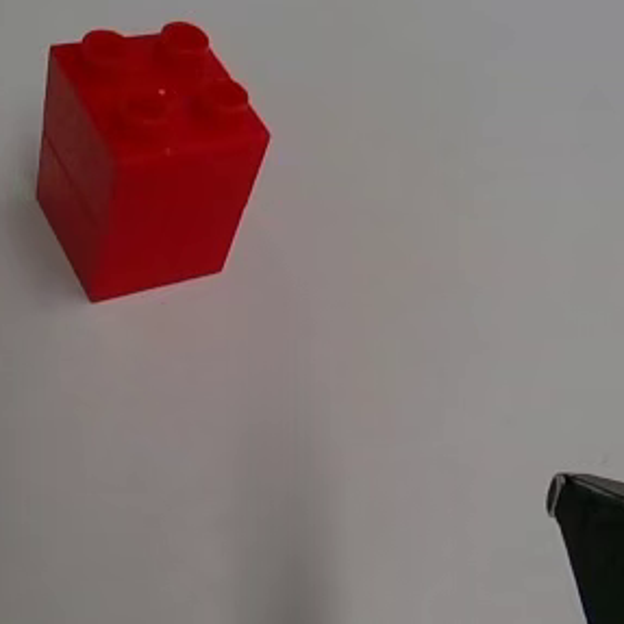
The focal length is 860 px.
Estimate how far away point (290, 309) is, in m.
0.191
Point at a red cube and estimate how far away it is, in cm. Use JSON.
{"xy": [151, 159], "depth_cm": 15.1}
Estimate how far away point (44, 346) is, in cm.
17.1
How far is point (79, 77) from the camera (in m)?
0.156
